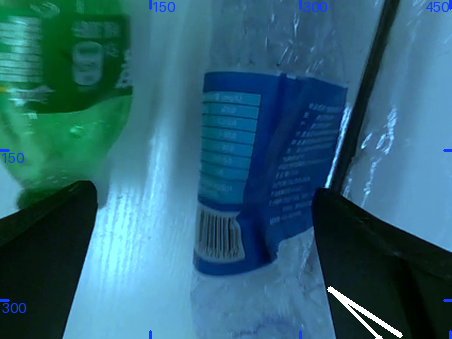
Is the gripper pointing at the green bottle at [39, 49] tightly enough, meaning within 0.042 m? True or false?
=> false
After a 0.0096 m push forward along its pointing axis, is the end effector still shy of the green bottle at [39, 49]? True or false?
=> true
